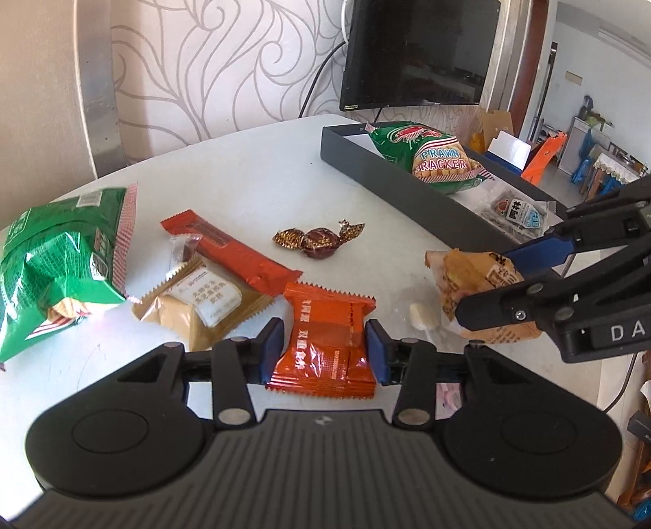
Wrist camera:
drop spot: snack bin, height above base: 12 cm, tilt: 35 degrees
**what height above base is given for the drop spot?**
12 cm

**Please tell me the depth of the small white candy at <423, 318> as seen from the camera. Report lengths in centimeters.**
approx. 18.9 centimetres

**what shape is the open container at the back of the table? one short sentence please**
it's a shallow rectangle with low sides.

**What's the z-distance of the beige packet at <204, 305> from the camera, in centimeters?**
approx. 14.7 centimetres

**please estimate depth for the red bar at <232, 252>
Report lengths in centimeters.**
approx. 20.5 centimetres

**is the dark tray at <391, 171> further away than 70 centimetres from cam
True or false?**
false

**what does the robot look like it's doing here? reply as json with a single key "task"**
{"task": "picking up snacks and sweets from the table and putting them in a box"}

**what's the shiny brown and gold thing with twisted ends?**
a wrapped candy

